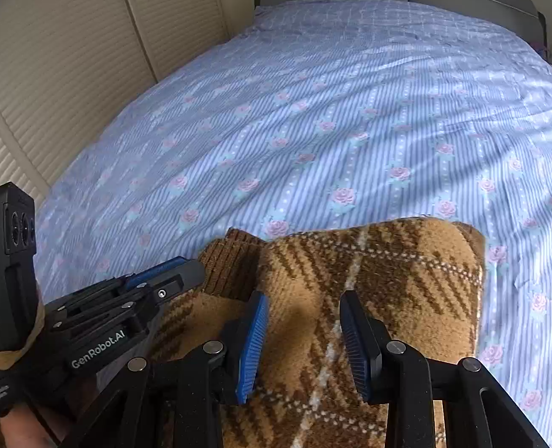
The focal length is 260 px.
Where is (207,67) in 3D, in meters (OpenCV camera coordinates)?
(-0.215, -0.464, 0.663)

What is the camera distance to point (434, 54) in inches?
18.01

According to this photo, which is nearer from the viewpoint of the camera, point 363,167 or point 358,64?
point 363,167

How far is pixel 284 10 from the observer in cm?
105.3

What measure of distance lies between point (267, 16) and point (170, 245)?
1.406 meters

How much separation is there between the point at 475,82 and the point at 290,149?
1.419ft

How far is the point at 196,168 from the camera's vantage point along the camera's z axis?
330 millimetres

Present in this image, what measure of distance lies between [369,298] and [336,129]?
249mm

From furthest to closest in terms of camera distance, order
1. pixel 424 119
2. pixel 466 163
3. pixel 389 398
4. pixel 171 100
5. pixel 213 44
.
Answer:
pixel 213 44, pixel 171 100, pixel 424 119, pixel 466 163, pixel 389 398

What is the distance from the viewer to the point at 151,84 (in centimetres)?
128.3

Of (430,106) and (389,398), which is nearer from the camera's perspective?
(389,398)

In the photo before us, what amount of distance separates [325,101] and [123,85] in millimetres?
1312

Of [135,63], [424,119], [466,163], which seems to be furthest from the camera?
[135,63]

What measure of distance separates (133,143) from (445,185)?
522mm

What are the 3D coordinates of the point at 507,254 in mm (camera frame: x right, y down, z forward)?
(207, 27, 165)

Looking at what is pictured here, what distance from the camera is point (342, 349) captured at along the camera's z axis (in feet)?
0.378

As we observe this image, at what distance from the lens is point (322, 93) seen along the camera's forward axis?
0.385m

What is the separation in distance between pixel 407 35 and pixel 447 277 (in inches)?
34.11

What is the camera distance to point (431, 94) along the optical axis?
0.334m

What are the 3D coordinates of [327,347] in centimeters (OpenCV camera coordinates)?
(2.4, 6.2, 11.8)

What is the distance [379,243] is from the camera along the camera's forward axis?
0.457 ft

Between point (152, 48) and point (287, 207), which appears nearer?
point (287, 207)

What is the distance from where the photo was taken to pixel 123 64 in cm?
104.9
